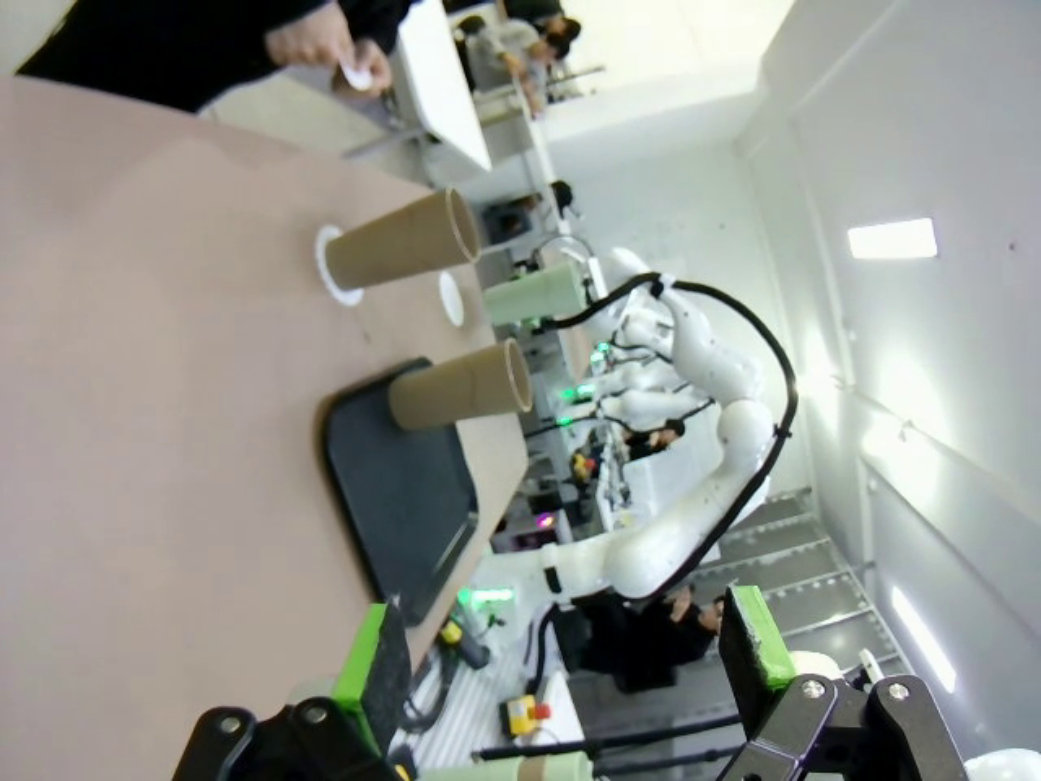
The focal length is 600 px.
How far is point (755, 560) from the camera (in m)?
4.55
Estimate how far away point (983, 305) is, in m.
1.95
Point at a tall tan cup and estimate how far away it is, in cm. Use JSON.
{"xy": [431, 235], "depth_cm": 59.0}
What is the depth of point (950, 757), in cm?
6.1
